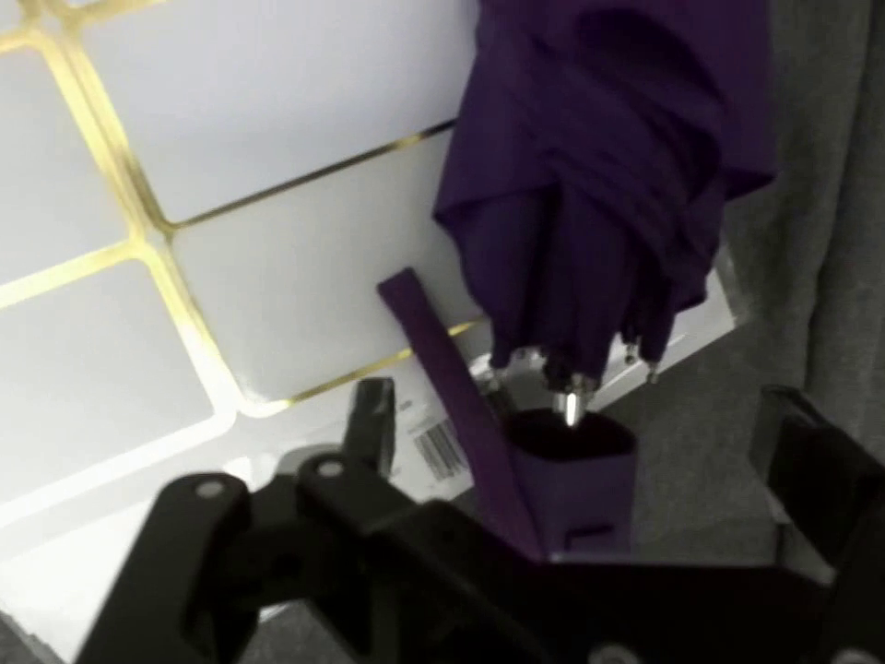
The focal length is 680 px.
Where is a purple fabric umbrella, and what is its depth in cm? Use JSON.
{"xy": [615, 136], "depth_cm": 12.8}
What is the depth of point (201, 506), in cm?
10.2
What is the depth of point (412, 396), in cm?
19.6
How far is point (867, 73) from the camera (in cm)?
19.8
